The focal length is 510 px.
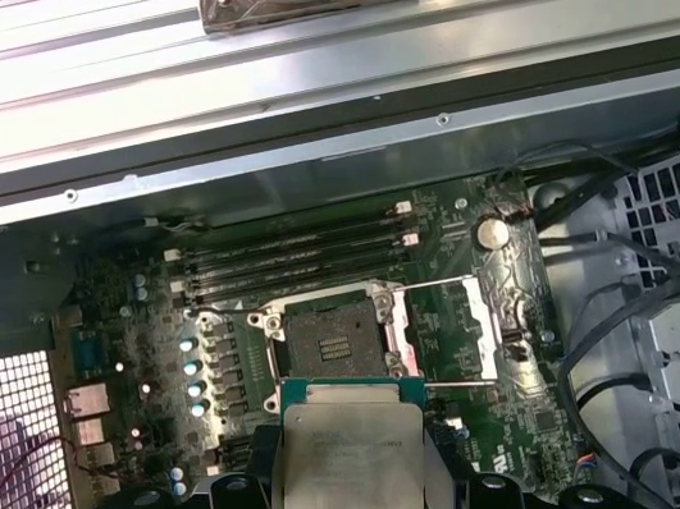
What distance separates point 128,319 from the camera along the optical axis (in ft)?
1.061

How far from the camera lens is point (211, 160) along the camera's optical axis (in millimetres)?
183

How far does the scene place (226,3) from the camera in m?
0.351

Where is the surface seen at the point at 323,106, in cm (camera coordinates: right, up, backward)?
(-0.6, 5.3, -18.3)

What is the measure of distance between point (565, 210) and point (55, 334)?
331 millimetres

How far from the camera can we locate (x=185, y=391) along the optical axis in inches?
12.60

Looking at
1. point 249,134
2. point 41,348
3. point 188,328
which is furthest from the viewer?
point 188,328

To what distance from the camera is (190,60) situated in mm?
355

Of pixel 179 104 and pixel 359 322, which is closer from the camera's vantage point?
pixel 359 322

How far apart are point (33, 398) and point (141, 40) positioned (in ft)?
0.815

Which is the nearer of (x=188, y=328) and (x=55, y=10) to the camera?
(x=188, y=328)

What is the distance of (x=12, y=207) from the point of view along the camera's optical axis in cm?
18.0

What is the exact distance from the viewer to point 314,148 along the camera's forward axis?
0.183 metres

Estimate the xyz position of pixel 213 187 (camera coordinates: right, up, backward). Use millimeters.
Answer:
(-61, 32, -243)

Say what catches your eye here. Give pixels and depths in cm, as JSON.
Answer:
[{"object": "cpu cover", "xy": [480, 329], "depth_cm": 32.7}]

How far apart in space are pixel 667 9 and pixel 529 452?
307 millimetres

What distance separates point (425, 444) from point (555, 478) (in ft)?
0.704

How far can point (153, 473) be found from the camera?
0.312 metres
